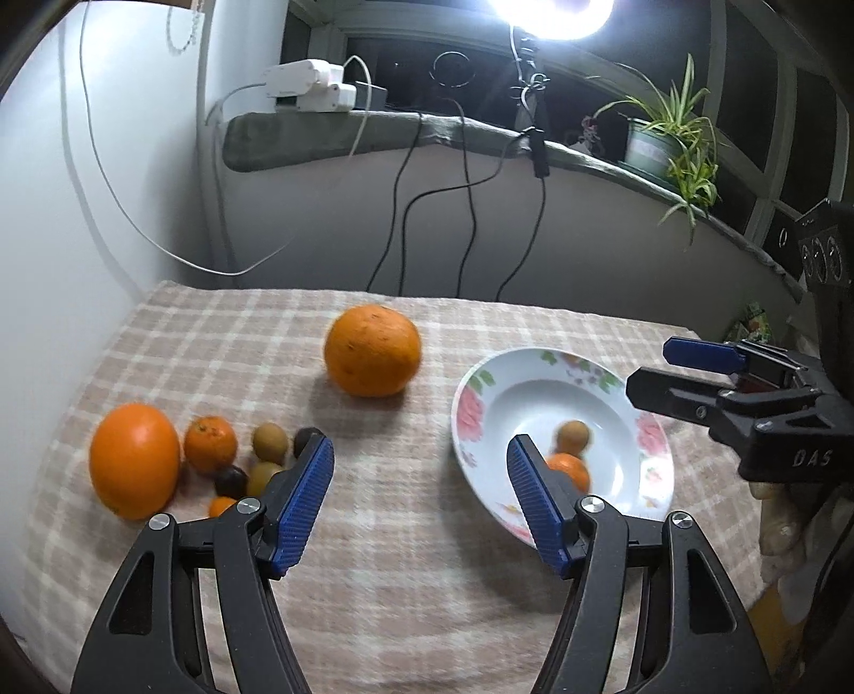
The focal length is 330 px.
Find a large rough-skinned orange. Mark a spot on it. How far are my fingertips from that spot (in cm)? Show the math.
Where the fingertips would meet: at (420, 440), depth ≈ 13.1 cm
Large rough-skinned orange: at (372, 353), depth ≈ 21.2 cm
Ahead = object depth − fingertip depth = 21.2 − 13.1 = 8.1 cm
Right of the fingertips ≈ -3.1 cm
Down from the fingertips ≈ -3.6 cm
Straight-line distance = √(ahead² + right² + down²) = √(8.1² + (-3.1)² + (-3.6)²) = 9.4 cm
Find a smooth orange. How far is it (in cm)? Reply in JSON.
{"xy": [208, 439], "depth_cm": 16.4}
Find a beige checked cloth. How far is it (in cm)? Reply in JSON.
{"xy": [410, 593], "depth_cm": 14.1}
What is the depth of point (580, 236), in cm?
44.5
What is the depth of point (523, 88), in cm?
34.2
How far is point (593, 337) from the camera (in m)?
0.35
